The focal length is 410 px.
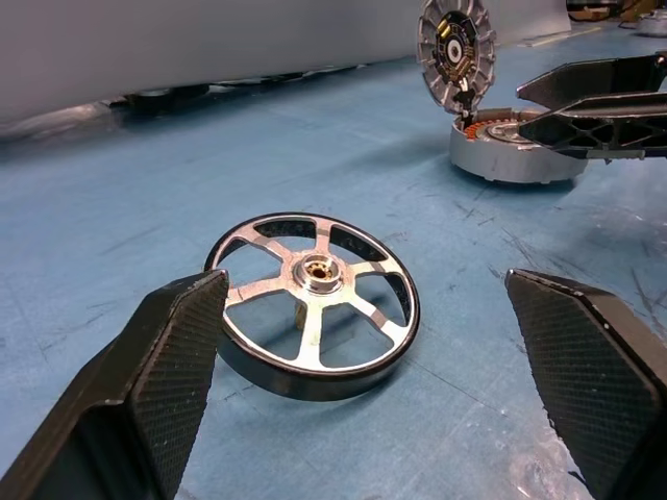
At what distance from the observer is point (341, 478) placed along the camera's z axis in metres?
0.12

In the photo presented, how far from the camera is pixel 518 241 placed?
22.8cm

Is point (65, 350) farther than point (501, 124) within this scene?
No

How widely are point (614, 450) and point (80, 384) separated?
86mm

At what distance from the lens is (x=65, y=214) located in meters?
0.27

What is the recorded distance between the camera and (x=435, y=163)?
1.073ft

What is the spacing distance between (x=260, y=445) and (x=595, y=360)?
101mm

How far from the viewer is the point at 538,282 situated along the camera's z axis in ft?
0.30

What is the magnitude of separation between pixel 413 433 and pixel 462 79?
25.6 centimetres

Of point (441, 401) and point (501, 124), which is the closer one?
point (441, 401)

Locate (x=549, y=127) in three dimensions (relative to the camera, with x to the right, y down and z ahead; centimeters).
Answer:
(11.2, -6.6, 21.1)

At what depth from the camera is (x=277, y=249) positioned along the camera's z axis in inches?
6.47

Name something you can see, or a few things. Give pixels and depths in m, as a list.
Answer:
- rotor (313, 303): 0.149 m

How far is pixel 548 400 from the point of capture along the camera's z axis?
0.09m

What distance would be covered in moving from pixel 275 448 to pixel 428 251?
0.431 feet

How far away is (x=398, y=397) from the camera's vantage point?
14.6cm

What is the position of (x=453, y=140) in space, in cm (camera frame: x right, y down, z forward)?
(8.8, -8.3, 29.9)

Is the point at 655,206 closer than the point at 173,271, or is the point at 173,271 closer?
the point at 173,271
